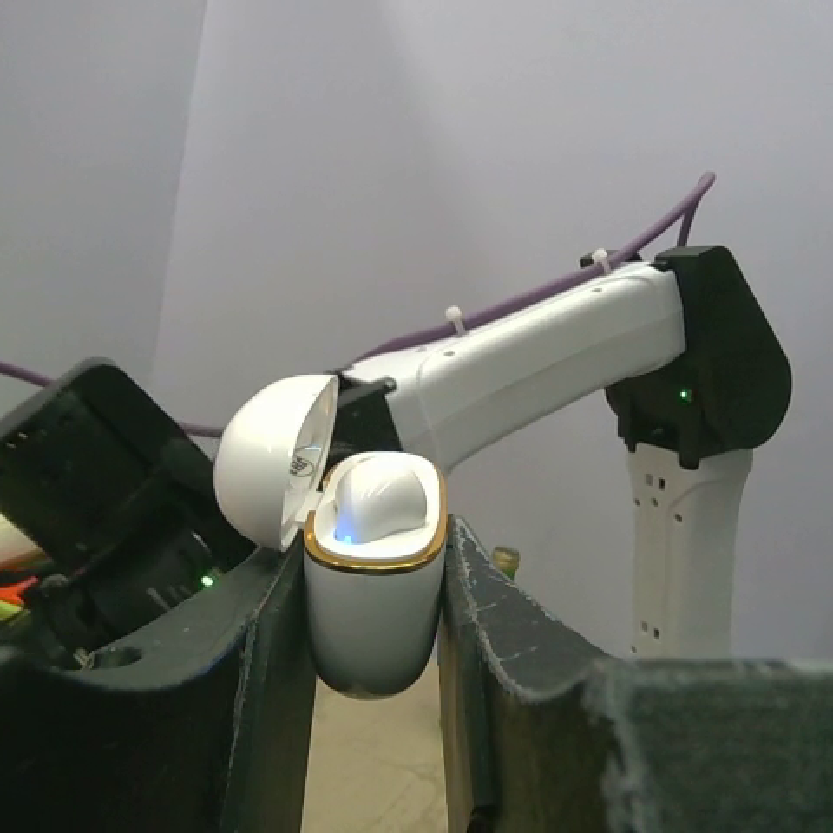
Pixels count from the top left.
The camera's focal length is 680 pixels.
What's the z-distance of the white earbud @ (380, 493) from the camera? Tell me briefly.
Maybe 0.105 m.
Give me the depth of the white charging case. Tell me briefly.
Looks like 0.100 m.
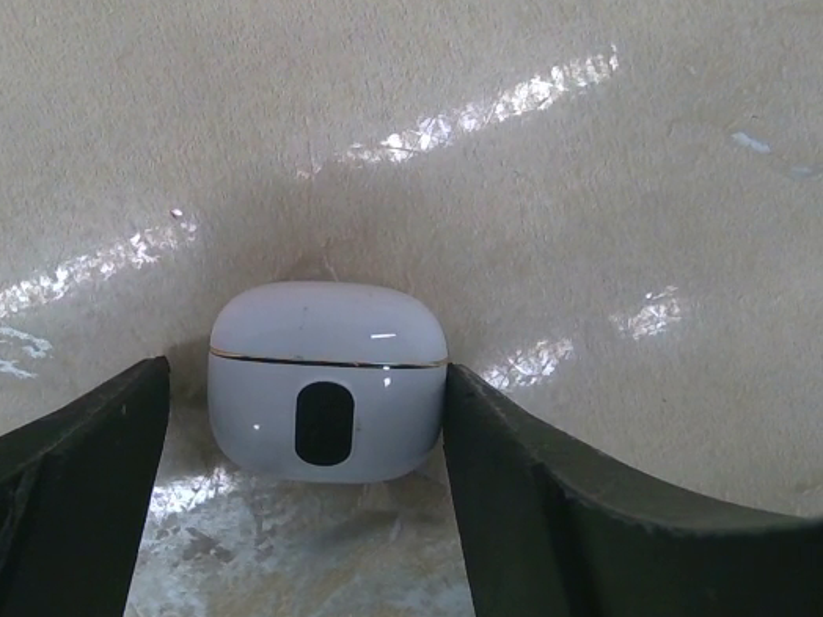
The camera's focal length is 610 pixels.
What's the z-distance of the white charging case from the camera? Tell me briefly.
Maybe 0.128 m.
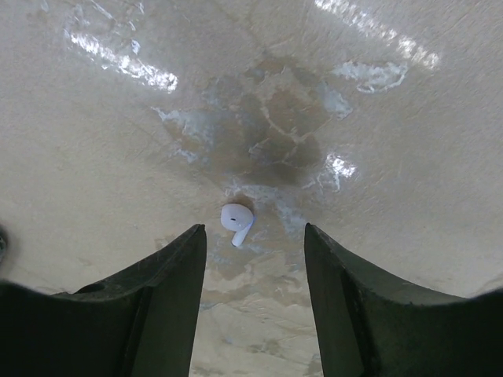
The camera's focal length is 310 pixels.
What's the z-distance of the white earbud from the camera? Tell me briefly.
Maybe 0.184 m.
